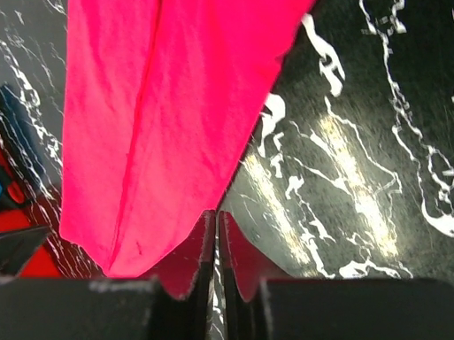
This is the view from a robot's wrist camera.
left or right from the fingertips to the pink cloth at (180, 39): left
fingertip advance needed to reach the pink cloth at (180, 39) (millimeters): 163
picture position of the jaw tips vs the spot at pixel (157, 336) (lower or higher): higher
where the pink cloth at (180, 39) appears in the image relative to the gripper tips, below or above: above
